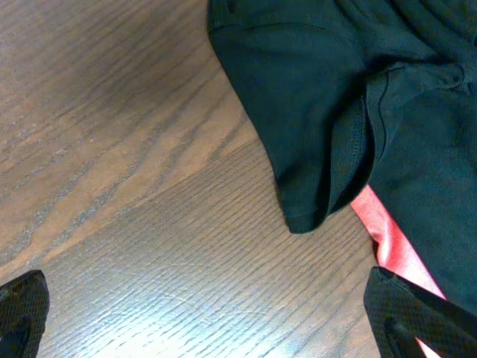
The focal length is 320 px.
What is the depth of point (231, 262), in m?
0.244
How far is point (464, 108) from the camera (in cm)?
26.4
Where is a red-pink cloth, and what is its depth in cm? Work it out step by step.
Position in the image: (397, 258)
Edges: (377, 261), (407, 241)
Apparent span = sqrt((407 - 377)^2 + (261 - 241)^2) = 36 px
Actual span: about 2.8 cm
Distance from the camera = focal length * actual span / apparent span = 320 * 2.8 / 36 = 24.9 cm
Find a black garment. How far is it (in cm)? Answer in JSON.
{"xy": [378, 83], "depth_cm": 23.5}
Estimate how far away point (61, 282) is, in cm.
23.1
